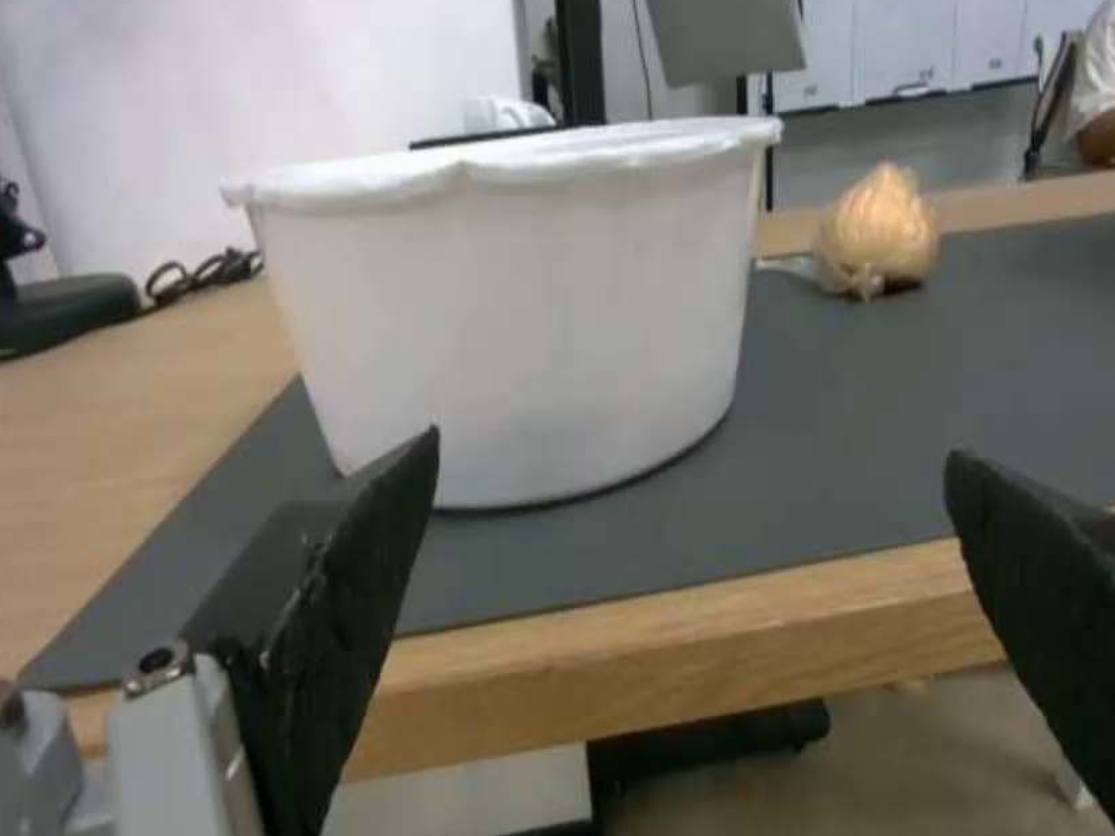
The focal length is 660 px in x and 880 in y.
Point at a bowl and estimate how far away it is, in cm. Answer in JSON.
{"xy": [519, 305], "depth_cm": 20.8}
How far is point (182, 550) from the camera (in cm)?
24.8
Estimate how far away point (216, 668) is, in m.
0.077
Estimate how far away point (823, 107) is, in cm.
273.1
